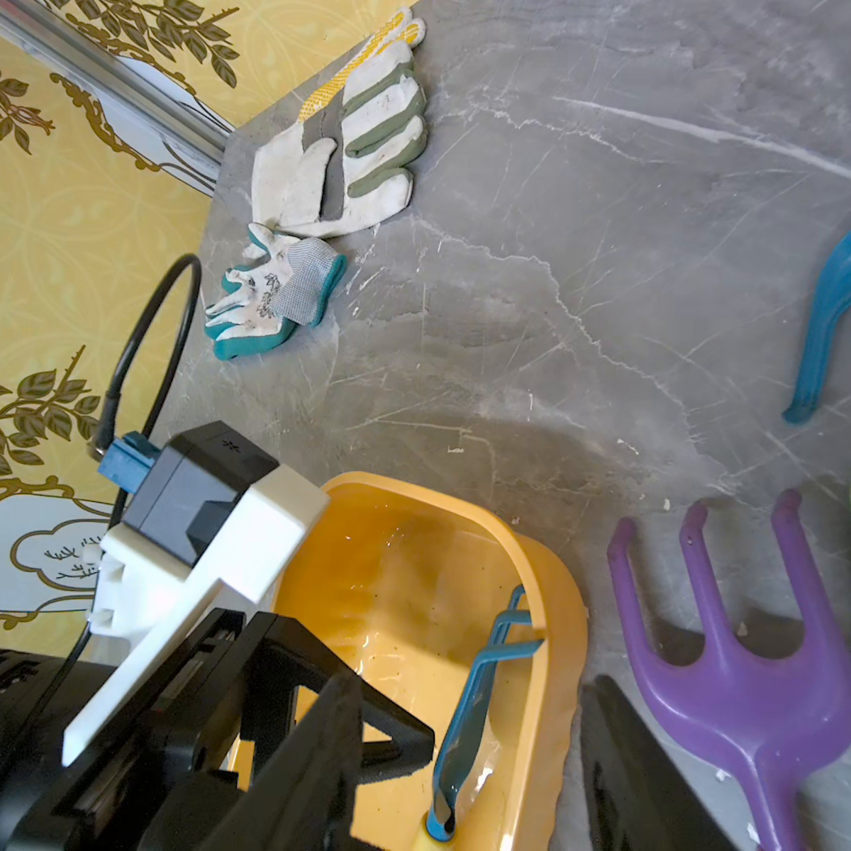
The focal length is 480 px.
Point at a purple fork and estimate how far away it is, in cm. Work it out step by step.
Pixel: (761, 716)
Endpoints: (647, 704), (844, 643)
Apparent size = √((844 − 647)² + (704 − 643)²) = 206 px
Physical size ≈ 6.9 cm
Depth = focal length × physical size / apparent size = 480 × 6.9 / 206 = 16.1 cm
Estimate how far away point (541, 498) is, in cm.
25.4
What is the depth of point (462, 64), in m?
0.382
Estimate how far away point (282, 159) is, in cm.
50.8
